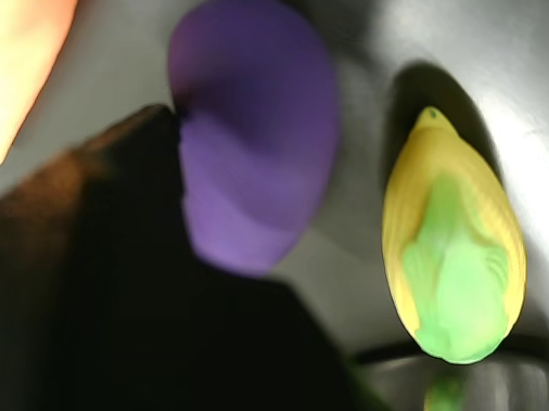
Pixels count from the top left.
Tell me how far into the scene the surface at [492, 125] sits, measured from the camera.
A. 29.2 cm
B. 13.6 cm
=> B. 13.6 cm
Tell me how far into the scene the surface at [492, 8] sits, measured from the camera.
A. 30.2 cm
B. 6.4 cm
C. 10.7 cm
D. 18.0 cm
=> C. 10.7 cm
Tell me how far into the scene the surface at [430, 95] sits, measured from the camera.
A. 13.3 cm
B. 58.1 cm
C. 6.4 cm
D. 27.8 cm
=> A. 13.3 cm
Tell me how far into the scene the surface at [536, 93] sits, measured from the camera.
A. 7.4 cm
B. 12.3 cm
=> B. 12.3 cm
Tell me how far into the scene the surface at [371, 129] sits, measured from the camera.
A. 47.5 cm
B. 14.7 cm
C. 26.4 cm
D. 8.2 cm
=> B. 14.7 cm
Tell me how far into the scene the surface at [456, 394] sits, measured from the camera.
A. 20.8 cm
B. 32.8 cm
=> A. 20.8 cm
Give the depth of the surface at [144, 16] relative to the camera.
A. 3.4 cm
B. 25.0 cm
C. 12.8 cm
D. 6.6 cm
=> C. 12.8 cm
